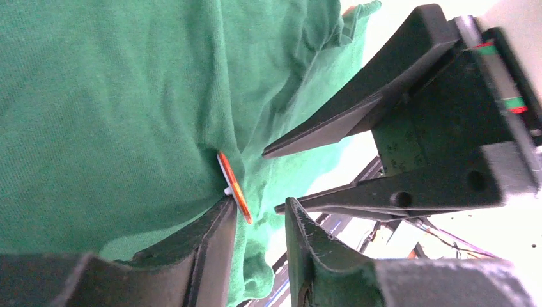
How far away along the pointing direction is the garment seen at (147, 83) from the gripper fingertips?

I'd say 19 millimeters.

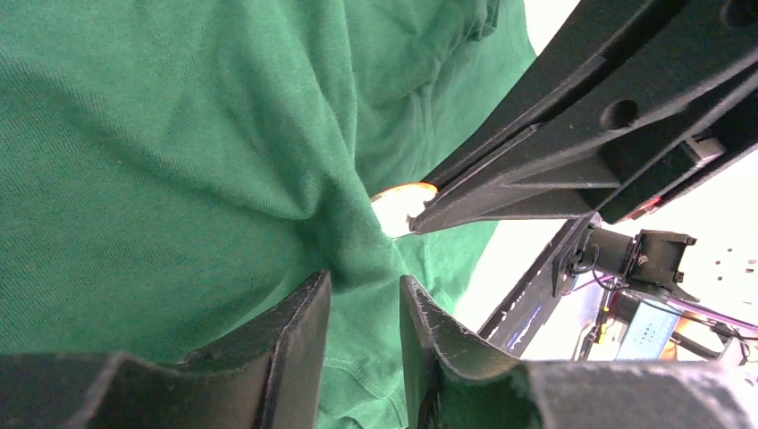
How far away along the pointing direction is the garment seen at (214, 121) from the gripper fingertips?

I'd say 20 millimeters.

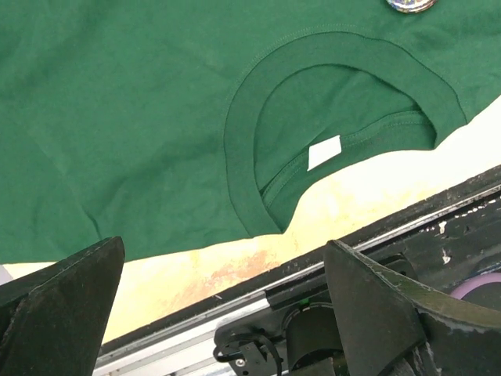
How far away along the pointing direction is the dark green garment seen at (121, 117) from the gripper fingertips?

I'd say 143 millimeters.

